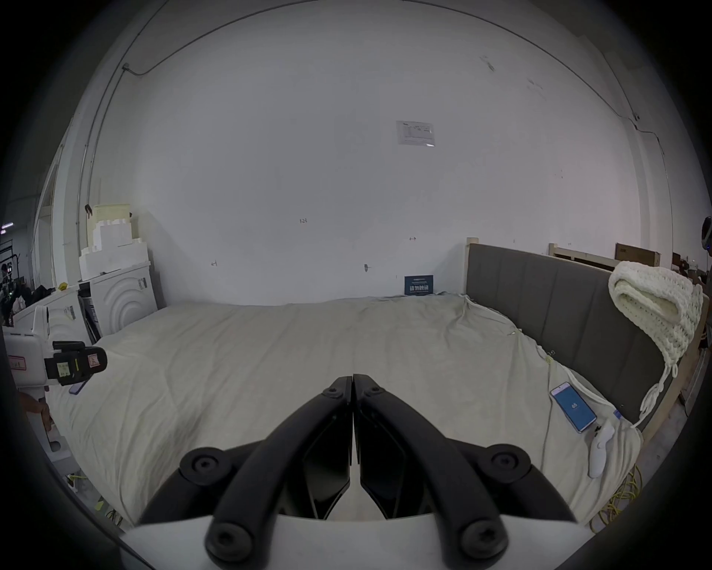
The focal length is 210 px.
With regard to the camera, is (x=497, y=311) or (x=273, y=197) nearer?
(x=497, y=311)

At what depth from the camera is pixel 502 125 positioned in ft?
3.056

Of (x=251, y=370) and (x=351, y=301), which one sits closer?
(x=251, y=370)

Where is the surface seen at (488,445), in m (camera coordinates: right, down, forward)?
(0.253, 0.306, 0.274)

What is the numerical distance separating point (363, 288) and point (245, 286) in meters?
0.741

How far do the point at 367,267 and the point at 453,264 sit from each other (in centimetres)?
52.2

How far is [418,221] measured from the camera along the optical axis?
3.696 ft

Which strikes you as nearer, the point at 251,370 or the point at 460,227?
the point at 251,370

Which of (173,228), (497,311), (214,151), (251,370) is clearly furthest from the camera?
(173,228)

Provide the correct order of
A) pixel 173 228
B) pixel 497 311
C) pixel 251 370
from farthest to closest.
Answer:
pixel 173 228
pixel 497 311
pixel 251 370

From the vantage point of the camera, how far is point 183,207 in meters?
1.074

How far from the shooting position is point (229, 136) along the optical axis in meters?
0.967

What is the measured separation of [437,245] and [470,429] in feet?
3.336

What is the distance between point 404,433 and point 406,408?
0.014 meters

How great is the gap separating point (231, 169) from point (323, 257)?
82.7 cm

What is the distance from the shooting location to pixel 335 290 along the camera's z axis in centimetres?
121.9

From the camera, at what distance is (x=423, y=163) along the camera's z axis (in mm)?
1043

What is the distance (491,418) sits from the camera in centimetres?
33.2

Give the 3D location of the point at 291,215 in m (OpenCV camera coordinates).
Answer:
(-0.366, -0.399, 1.113)

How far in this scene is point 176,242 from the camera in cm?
113.6

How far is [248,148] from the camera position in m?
0.998

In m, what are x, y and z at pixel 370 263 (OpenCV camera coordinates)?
(0.078, -0.125, 1.185)

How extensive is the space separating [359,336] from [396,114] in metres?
1.229
